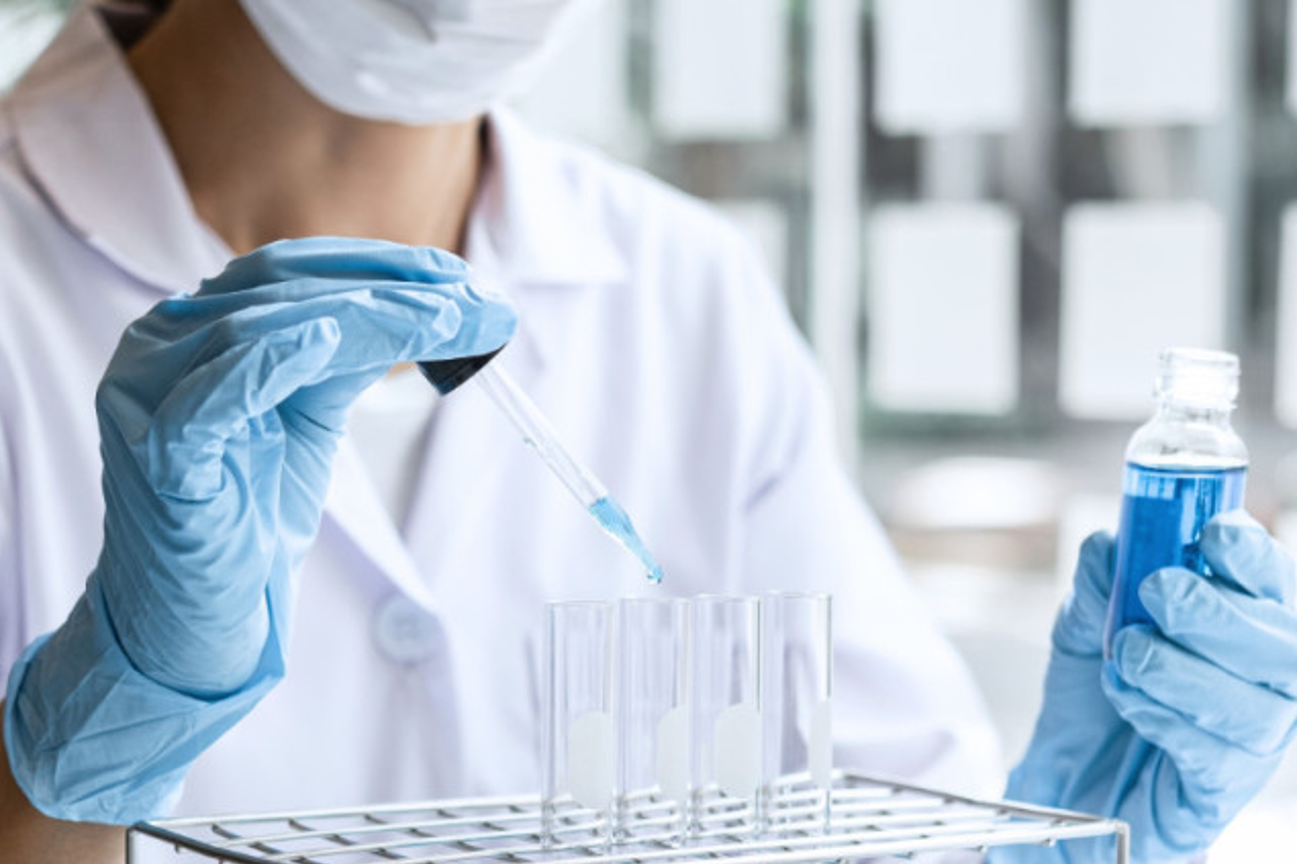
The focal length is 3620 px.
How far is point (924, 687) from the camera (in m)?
1.260
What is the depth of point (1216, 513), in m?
1.006
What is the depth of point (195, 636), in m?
0.939
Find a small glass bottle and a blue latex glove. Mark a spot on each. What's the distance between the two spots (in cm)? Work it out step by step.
Small glass bottle: at (1175, 476), depth ~ 99.2 cm
Blue latex glove: at (215, 507), depth ~ 92.2 cm
Difference across the image ~ 25.8 cm
Depth difference = 99.2 - 92.2 = 7.0 cm
Total distance = sqrt(difference across the image**2 + depth difference**2) = sqrt(25.8**2 + 7.0**2) = 26.7 cm
